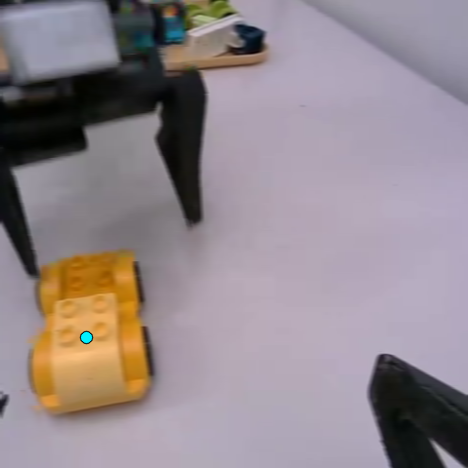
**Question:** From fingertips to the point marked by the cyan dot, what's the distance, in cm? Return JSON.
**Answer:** {"result_cm": 10.0}

